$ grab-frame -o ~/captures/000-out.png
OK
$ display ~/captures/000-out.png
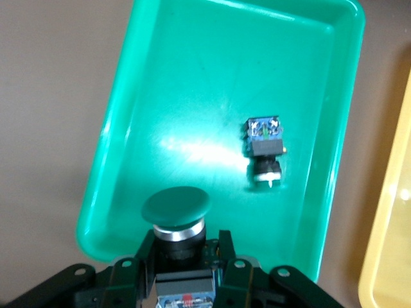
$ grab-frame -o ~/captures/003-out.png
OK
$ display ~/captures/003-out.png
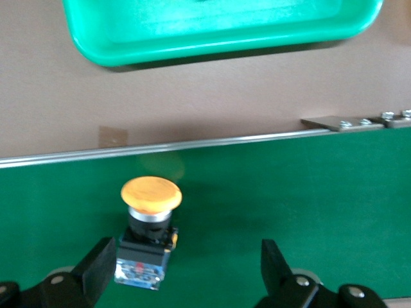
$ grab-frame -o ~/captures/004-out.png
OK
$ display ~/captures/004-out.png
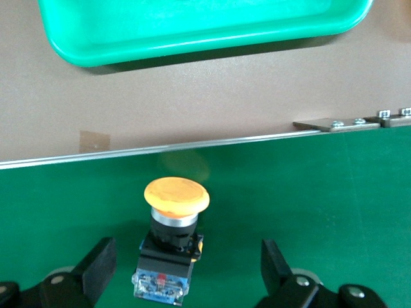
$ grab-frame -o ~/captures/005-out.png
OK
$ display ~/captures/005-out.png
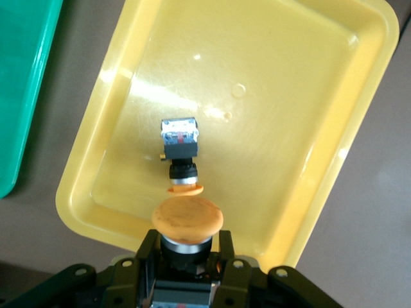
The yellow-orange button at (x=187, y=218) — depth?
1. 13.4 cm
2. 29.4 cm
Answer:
1. 13.4 cm
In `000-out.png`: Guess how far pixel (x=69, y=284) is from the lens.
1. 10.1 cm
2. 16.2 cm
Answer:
1. 10.1 cm
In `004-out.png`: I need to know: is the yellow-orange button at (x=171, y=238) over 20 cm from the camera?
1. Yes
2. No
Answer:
2. No
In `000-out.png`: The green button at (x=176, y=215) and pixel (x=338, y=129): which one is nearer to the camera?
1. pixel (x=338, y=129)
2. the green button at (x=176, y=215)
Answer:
2. the green button at (x=176, y=215)
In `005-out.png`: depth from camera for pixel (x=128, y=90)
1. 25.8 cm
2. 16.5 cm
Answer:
1. 25.8 cm
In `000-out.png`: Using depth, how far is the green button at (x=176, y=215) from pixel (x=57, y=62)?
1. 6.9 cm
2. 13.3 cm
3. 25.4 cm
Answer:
3. 25.4 cm
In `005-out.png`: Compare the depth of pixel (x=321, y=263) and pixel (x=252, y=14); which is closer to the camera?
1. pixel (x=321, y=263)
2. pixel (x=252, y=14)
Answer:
2. pixel (x=252, y=14)
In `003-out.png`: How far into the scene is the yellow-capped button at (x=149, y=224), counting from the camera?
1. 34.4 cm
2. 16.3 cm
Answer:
2. 16.3 cm
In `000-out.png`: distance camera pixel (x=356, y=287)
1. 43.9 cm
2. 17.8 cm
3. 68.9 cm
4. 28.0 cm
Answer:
4. 28.0 cm
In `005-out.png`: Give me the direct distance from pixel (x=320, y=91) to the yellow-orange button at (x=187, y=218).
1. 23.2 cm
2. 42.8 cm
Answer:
1. 23.2 cm
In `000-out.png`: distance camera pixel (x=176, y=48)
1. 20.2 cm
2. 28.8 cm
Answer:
2. 28.8 cm
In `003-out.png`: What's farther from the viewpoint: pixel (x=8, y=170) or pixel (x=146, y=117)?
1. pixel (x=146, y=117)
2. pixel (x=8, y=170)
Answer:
1. pixel (x=146, y=117)
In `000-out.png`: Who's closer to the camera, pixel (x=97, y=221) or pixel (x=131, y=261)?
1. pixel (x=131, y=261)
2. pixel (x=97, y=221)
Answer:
1. pixel (x=131, y=261)
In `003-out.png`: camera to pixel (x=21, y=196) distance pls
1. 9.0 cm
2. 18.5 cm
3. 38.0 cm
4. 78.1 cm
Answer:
2. 18.5 cm
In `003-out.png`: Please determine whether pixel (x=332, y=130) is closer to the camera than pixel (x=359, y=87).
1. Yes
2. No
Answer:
1. Yes
